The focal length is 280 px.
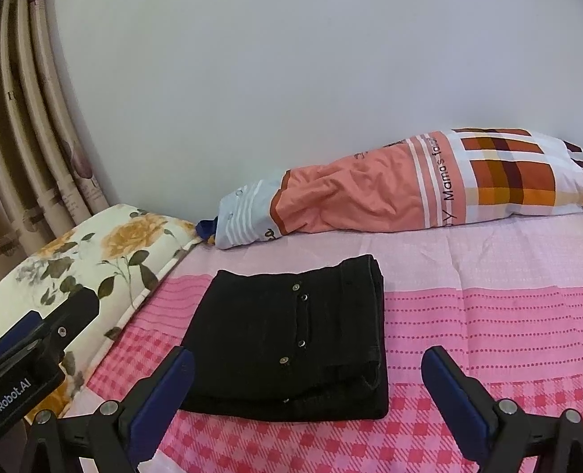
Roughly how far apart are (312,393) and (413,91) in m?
0.542

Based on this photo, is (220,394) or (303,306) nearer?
(220,394)

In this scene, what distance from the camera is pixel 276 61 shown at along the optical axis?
0.507m

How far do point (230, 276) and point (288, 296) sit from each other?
0.119m

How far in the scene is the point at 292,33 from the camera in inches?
18.14

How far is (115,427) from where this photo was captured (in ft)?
0.174

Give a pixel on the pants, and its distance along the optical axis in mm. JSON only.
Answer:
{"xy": [296, 338], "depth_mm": 277}

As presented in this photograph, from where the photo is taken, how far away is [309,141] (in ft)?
1.930

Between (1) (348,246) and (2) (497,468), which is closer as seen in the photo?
(2) (497,468)

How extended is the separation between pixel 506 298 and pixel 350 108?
0.454m

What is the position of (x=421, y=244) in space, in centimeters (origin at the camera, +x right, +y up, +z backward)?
(20.6, -0.9, -40.2)

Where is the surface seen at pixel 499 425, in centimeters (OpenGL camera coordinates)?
(5.8, -5.1, -4.6)

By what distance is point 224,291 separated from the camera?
1.268ft

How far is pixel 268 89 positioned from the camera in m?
0.549

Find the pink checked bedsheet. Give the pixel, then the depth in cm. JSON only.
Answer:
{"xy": [510, 323], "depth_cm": 22.7}

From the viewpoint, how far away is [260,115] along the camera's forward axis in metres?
0.590

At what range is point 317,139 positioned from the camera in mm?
581

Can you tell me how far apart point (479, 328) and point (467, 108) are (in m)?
0.433

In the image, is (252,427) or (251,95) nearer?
(252,427)
